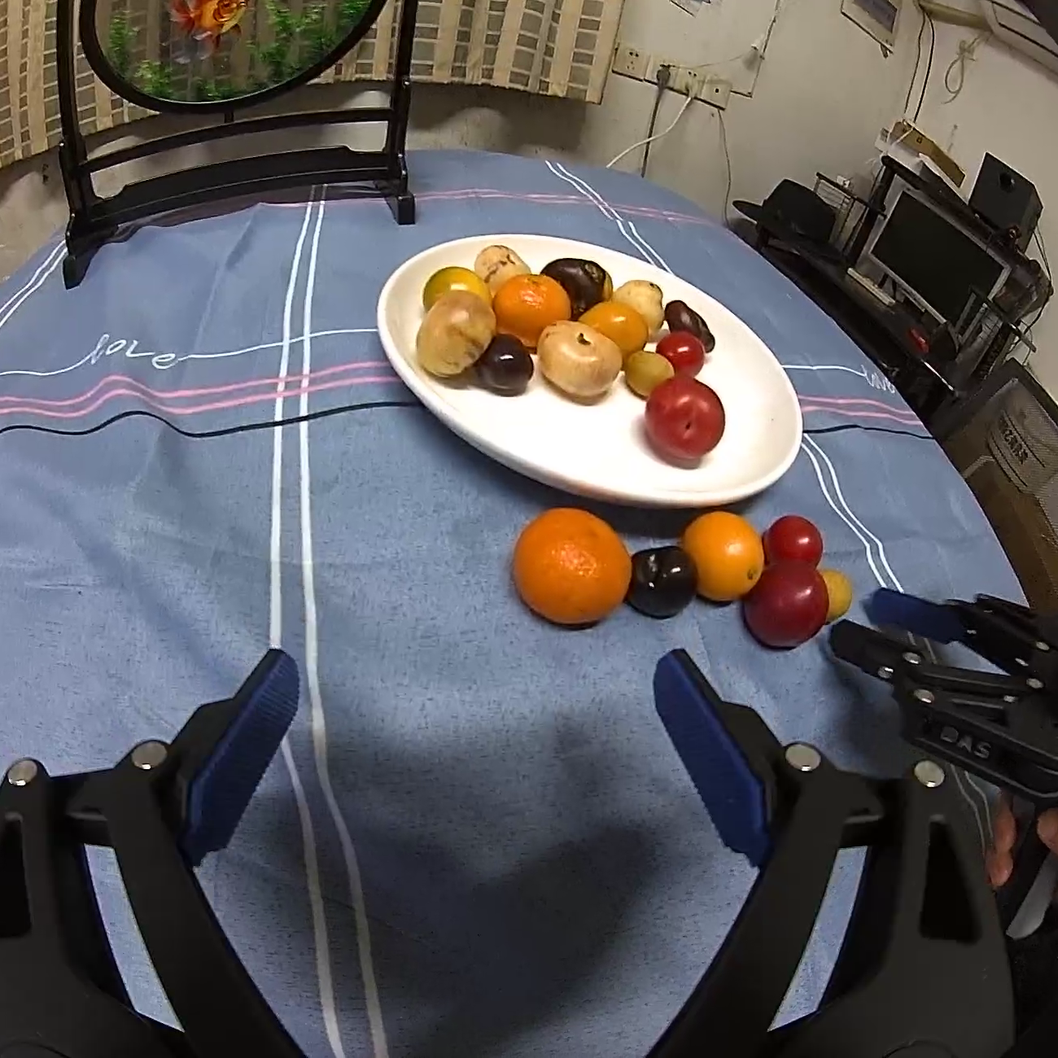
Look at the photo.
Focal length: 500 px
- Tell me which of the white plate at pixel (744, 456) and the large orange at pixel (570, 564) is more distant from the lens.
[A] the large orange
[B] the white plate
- [B] the white plate
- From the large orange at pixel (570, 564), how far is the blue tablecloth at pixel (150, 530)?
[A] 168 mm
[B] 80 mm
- [A] 168 mm
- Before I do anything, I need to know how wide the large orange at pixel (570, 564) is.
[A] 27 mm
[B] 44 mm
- [B] 44 mm
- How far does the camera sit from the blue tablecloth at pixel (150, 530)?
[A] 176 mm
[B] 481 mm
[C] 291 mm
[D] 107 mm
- [A] 176 mm
